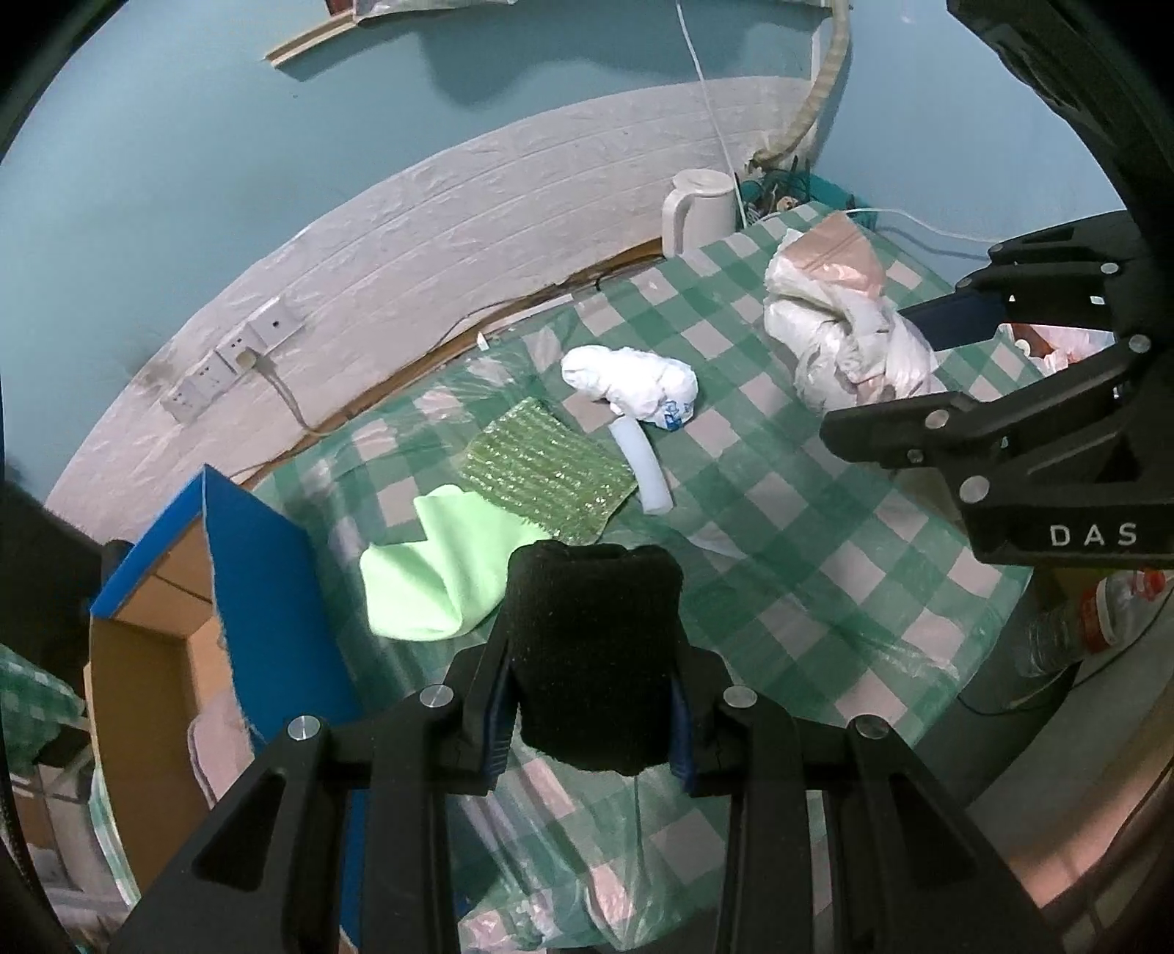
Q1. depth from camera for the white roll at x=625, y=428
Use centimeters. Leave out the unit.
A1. 29.3

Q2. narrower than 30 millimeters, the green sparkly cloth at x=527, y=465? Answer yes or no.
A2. no

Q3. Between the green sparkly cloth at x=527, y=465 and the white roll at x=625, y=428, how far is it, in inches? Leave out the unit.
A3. 2.7

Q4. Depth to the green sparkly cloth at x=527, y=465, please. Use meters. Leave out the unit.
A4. 0.290

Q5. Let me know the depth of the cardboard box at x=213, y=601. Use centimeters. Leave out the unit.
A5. 16.4

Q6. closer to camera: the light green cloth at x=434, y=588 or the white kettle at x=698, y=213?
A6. light green cloth

